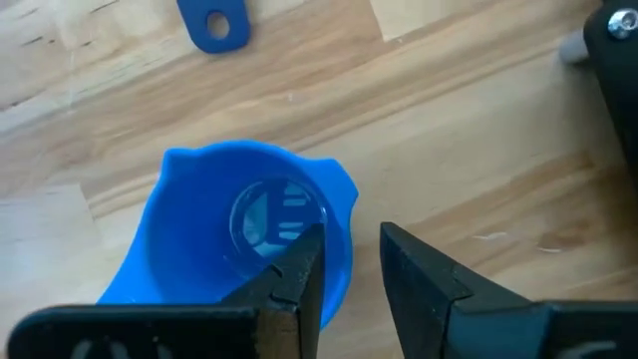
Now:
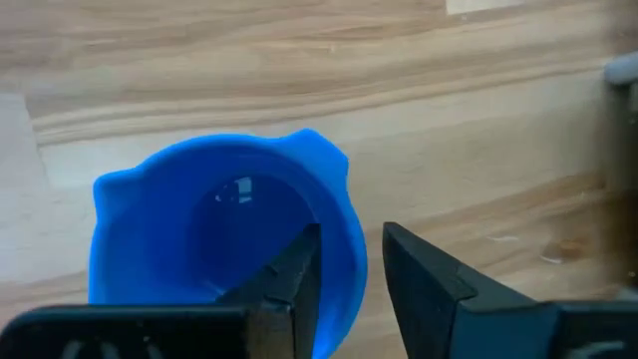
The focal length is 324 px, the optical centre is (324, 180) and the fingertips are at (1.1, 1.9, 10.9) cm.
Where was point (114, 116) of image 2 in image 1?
[137, 186]
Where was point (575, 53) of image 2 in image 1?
[521, 43]
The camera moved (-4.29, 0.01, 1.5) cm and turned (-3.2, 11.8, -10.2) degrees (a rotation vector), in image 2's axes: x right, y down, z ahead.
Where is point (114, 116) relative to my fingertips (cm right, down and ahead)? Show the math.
In image 1: (137, 186)
Lens distortion: small
Corrected for the turn = (137, 186) rotated by (3.2, -11.8, 10.2) degrees = (38, 122)
Parallax in x = 38 - 114 = -76 px
Pixels from centre = 38 - 324 = -286 px
Depth = (focal length * move right - pixels from centre * move ahead) / parallax = (324 * (-4.29) - (-286) * 1.5) / (-76) = (-1389.96 - (-429)) / (-76) = -960.96 / (-76) = 12.6 cm
Right of the camera = (x - centre x) * depth / focal length = (114 - 324) * 12.6 / 324 = -8.2 cm
Down from the camera = (y - centre y) * depth / focal length = (116 - 180) * 12.6 / 324 = -2.5 cm
Offset = (right, down, depth) - fingertips = (-8.2, -2.5, 12.6) - (1.1, 1.9, 10.9) = (-9.3, -4.4, 1.7) cm
Would closing now pinch that exact spot? no
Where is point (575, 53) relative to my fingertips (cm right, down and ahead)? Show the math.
In image 1: (521, 43)
Lens distortion: small
Corrected for the turn = (521, 43) rotated by (3.2, -11.8, 10.2) degrees = (462, 65)
Parallax in x = 462 - 575 = -113 px
Pixels from centre = 462 - 324 = 138 px
Depth = (focal length * move right - pixels from centre * move ahead) / parallax = (324 * (-4.29) - 138 * 1.5) / (-113) = (-1389.96 - 207) / (-113) = -1596.96 / (-113) = 14.1 cm
Right of the camera ~ 11.1 cm
Down from the camera ~ -5.7 cm
Offset = (right, down, depth) - fingertips = (11.1, -5.7, 14.1) - (1.1, 1.9, 10.9) = (10.0, -7.6, 3.2) cm
Would closing now pinch that exact spot? no
